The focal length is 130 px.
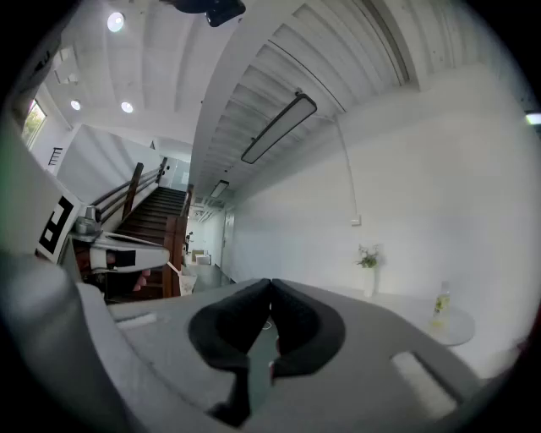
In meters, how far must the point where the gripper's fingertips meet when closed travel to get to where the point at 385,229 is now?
1.071

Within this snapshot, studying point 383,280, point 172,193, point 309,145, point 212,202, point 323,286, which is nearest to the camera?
point 383,280

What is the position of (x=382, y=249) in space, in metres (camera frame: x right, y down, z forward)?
(0.813, 0.240, 0.749)

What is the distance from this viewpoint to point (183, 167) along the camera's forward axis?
4740 millimetres

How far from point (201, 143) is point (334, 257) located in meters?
2.116

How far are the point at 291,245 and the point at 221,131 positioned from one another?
5.972 feet

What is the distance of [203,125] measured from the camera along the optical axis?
117.9 centimetres

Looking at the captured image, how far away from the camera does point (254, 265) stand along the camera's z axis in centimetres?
217.8

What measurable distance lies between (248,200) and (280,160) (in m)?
1.154

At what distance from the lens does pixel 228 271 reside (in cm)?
324.1

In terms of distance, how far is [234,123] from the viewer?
1415 mm

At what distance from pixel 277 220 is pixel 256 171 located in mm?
1355

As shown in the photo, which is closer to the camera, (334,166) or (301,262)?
(334,166)

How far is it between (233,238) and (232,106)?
2810mm

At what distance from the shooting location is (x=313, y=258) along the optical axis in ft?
4.102

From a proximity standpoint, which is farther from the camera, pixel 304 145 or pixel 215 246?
pixel 215 246

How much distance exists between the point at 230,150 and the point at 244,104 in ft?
3.032

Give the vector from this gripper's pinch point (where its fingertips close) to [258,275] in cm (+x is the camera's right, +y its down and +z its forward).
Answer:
(-21.9, 92.4, 192.5)

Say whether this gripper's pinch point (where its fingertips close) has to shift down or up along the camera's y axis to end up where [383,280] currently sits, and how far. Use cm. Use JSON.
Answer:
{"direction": "down", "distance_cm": 40.4}

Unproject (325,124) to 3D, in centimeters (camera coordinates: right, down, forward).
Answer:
(68.3, -116.8, 133.4)

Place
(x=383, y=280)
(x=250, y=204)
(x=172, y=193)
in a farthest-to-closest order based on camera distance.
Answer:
(x=172, y=193), (x=250, y=204), (x=383, y=280)

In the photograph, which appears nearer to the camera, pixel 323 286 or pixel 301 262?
pixel 323 286

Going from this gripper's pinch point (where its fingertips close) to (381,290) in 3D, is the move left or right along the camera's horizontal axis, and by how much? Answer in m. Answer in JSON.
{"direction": "right", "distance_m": 0.807}

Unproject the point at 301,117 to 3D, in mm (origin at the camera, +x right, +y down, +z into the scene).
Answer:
(266, -892, 963)

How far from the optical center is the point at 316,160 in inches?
55.37

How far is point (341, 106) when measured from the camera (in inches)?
41.55

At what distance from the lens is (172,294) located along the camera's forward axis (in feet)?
2.753
